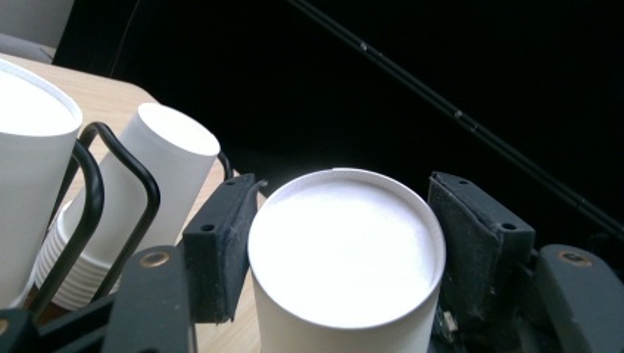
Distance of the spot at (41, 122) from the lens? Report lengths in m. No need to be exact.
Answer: 0.11 m.
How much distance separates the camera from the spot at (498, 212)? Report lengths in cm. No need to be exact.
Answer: 8 cm.
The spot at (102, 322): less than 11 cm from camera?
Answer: Yes.
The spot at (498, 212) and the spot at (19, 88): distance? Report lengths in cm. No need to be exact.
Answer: 17 cm.
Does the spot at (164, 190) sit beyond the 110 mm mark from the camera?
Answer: Yes.
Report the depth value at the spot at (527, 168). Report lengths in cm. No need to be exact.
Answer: 92 cm.
